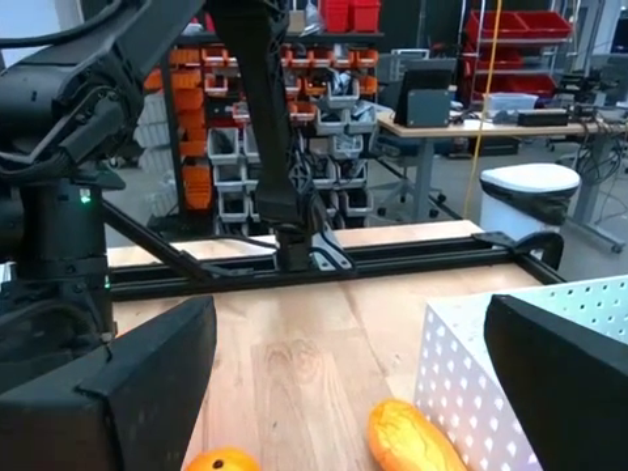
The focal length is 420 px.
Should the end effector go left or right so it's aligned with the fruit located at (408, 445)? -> right
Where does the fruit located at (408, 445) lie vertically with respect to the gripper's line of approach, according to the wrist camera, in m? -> 0.213 down
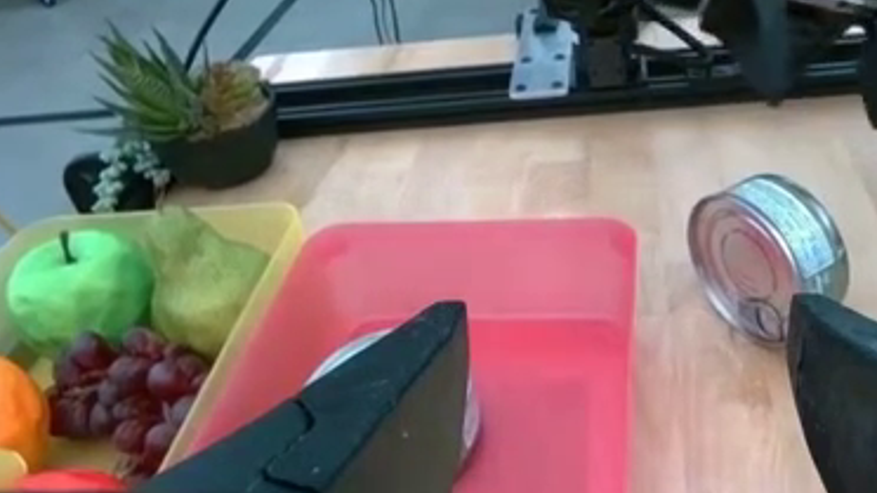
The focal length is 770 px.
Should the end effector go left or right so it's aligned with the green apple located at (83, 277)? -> left
